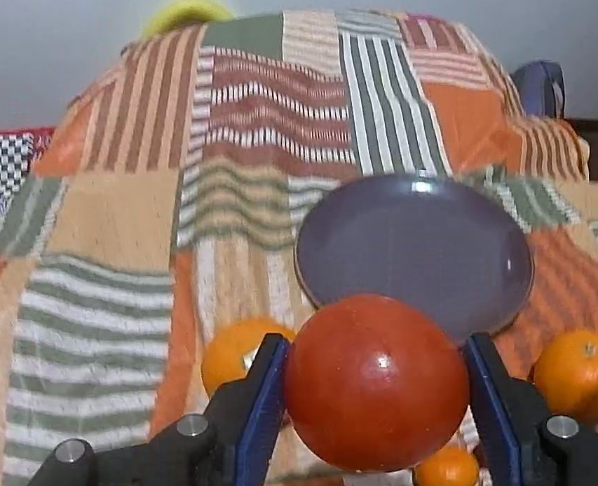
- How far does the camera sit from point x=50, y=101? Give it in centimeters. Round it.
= 120
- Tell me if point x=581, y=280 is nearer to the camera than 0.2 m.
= No
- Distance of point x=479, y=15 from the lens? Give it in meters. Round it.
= 1.28
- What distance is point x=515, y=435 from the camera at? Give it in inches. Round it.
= 3
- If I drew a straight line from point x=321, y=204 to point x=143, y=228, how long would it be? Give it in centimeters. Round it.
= 16
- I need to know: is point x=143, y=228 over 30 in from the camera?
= No
